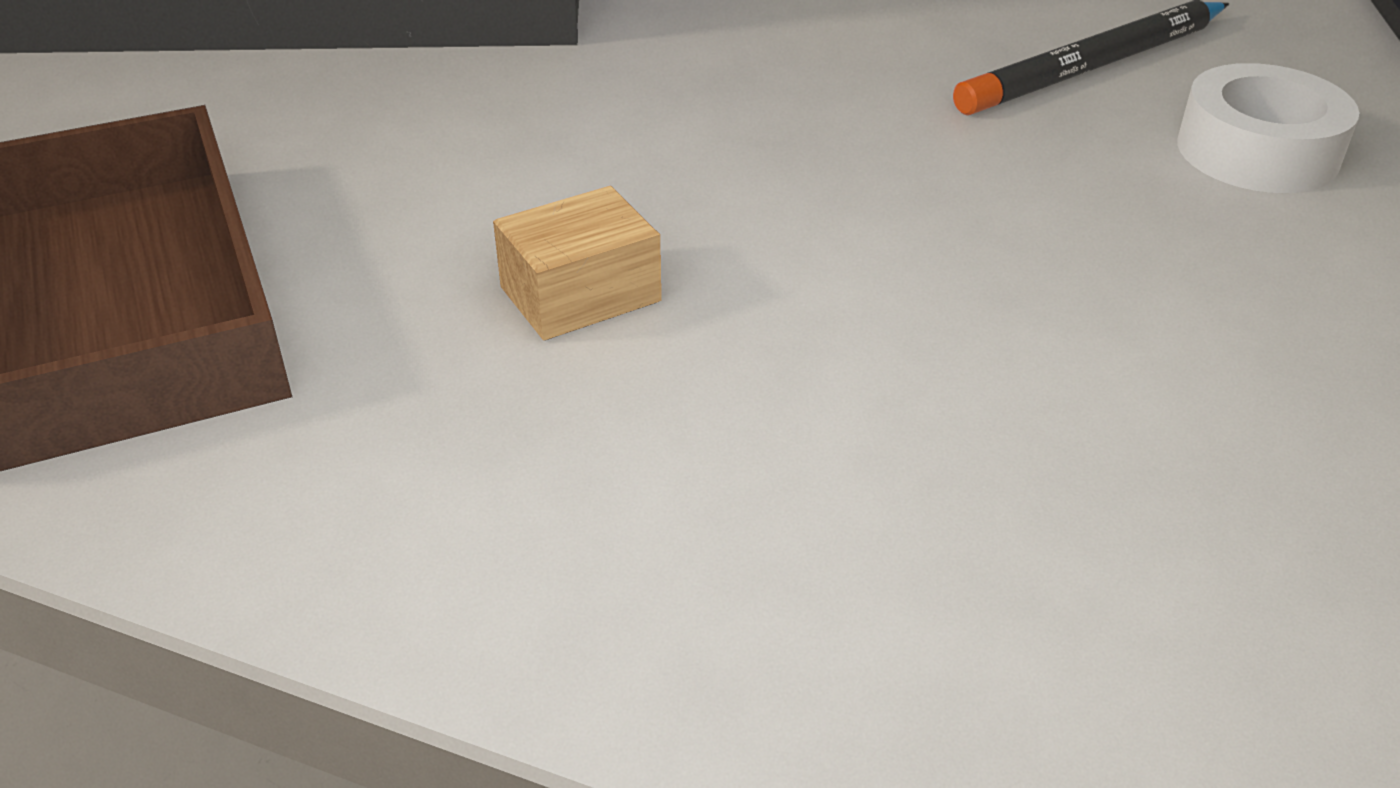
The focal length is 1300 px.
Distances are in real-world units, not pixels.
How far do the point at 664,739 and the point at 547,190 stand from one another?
20.5 centimetres

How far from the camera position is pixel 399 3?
1.546ft

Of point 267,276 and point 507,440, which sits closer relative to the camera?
point 507,440

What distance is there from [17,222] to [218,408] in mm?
117

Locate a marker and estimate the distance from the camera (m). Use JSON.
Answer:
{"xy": [1082, 56], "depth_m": 0.459}

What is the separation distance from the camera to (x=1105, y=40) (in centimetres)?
46.5

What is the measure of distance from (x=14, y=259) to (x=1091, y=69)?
35.7 centimetres

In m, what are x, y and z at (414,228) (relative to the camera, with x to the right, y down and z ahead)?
(-0.085, -0.050, 0.390)

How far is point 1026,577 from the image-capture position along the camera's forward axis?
28.6cm

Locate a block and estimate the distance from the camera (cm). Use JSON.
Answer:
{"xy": [578, 261], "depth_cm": 33.8}

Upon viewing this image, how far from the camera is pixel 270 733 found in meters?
0.28

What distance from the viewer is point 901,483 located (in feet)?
1.01

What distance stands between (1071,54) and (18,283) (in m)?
0.34

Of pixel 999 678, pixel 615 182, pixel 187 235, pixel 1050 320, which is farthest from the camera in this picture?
pixel 615 182

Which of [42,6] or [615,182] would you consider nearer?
[615,182]

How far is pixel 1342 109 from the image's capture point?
41.0cm

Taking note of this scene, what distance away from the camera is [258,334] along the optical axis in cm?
31.6

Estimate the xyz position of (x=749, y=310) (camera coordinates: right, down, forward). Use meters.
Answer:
(0.014, -0.023, 0.360)

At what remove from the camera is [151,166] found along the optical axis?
1.305 feet
